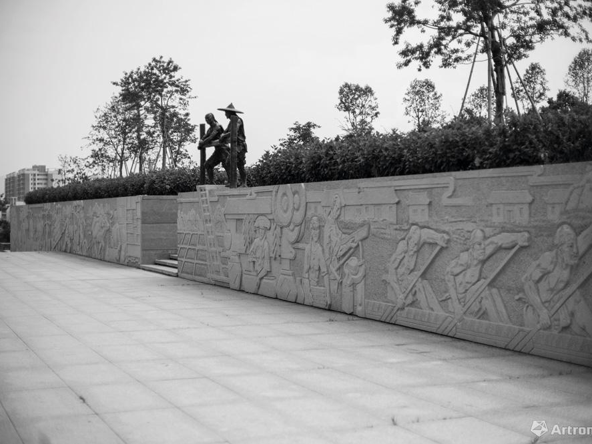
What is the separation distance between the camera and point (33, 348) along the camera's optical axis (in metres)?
6.28

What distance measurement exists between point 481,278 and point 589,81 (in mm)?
5432

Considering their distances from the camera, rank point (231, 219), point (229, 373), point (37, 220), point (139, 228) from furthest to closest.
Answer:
point (37, 220), point (139, 228), point (231, 219), point (229, 373)

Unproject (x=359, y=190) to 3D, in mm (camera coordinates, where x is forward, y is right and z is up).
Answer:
(8357, 812, 401)

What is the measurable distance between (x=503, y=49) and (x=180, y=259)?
973 centimetres

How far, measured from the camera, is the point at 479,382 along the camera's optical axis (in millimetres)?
5117

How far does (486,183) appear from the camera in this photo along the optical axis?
6526mm

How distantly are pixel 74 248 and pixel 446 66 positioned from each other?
12.8 m

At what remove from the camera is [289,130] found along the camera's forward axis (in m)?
23.8

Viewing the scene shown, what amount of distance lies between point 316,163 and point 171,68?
18329 millimetres

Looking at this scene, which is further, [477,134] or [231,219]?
[231,219]

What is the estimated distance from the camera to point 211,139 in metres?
12.8

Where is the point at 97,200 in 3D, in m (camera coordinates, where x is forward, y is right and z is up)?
(19.00, -5.76, 0.62)

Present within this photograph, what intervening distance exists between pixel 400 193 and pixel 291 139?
1074 centimetres

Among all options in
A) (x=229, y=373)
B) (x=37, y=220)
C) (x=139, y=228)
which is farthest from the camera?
(x=37, y=220)

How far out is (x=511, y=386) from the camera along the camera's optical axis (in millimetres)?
4972

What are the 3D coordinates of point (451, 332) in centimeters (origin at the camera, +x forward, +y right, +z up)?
(693, 165, -118)

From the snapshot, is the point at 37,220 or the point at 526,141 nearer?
the point at 526,141

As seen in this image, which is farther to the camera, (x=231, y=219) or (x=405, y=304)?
(x=231, y=219)

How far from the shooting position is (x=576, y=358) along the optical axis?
5631 mm

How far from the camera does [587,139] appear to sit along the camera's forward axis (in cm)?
610

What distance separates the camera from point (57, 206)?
23.0 m

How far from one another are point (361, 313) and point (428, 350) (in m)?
2.10
